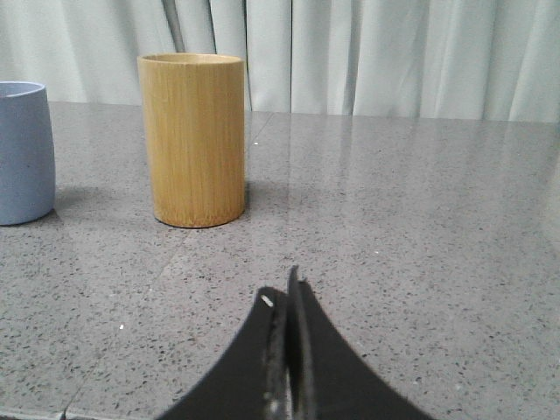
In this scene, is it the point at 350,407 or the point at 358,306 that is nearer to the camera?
the point at 350,407

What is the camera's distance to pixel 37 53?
0.788m

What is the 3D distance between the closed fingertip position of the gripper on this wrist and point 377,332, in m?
0.144

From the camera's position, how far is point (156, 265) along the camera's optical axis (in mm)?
303

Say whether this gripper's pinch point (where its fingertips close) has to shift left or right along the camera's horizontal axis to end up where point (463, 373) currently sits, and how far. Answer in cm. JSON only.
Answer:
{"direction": "right", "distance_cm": 9.0}

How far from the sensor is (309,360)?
0.077 m

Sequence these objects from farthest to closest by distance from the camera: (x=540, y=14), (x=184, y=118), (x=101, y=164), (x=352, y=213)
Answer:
(x=540, y=14)
(x=101, y=164)
(x=352, y=213)
(x=184, y=118)

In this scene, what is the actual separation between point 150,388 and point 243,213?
192 mm

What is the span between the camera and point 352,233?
1.150 feet

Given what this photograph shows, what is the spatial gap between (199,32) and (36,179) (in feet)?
1.516

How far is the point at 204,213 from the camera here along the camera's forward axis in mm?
347

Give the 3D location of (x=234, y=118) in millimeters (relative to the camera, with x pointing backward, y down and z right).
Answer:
(-332, -63, -33)

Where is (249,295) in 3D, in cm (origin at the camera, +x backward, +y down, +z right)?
(-27.3, 6.0, -1.7)

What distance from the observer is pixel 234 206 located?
36.3cm

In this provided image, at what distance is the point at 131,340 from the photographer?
235mm

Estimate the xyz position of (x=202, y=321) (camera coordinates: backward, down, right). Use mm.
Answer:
(-249, 70, -43)

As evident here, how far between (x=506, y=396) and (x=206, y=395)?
0.190m

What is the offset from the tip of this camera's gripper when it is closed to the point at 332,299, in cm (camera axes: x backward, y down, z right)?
(-15.3, 3.0, 3.1)

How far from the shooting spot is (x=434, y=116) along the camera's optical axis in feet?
2.396

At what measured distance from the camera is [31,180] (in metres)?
0.346

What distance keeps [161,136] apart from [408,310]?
0.212 metres

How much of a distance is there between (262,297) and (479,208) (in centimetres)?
35.0

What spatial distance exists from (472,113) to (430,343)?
0.583 meters

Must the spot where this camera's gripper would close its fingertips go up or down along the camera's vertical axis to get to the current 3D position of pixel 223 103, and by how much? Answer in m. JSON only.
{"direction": "up", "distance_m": 0.103}

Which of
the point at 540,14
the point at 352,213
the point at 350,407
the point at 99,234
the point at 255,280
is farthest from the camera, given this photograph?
the point at 540,14

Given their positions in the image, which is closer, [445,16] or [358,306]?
[358,306]

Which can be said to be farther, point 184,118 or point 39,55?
point 39,55
